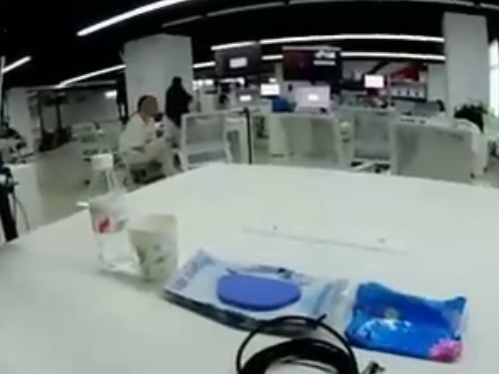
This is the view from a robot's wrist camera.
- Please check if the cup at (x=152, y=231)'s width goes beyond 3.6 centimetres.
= Yes.
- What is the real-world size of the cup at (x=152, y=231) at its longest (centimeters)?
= 10.1
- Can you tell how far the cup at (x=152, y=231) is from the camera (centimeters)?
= 46.2
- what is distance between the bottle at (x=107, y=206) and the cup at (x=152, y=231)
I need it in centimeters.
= 9.3
